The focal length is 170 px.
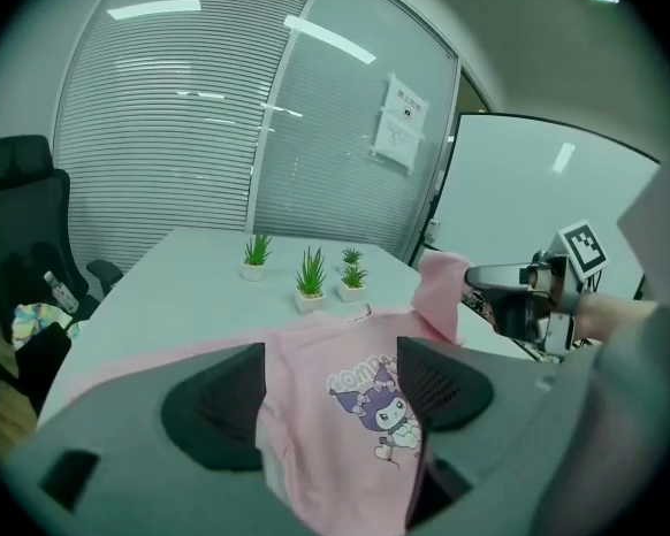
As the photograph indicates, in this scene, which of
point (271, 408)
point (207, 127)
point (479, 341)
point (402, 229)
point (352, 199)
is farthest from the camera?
point (402, 229)

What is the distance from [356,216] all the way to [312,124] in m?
0.516

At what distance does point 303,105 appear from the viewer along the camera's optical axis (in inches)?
21.94

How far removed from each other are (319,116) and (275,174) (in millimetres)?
328

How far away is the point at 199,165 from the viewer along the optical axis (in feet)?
1.661

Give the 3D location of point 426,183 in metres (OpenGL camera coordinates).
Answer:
(0.638, 0.578, -1.052)

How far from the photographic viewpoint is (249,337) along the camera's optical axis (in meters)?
0.248

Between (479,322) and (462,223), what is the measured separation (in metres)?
0.614

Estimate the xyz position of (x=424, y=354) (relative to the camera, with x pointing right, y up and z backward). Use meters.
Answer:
(0.039, -0.038, -0.068)

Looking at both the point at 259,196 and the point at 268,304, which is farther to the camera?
the point at 259,196

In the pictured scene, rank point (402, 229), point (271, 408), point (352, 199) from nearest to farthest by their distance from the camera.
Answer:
point (271, 408) → point (352, 199) → point (402, 229)

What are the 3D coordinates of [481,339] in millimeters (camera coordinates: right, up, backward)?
(409, -204, -389)

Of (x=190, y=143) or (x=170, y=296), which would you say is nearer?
(x=170, y=296)

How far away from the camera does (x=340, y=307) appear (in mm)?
395

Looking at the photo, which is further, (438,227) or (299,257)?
(438,227)

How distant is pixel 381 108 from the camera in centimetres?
67.8

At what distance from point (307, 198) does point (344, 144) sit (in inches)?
12.61

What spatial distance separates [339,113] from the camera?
2.070ft

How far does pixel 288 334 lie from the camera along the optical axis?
0.920 ft

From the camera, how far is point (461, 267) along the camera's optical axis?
21.2cm

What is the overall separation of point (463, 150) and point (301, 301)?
1185mm

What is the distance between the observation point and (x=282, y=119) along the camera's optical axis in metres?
0.557

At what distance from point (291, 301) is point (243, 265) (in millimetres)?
142
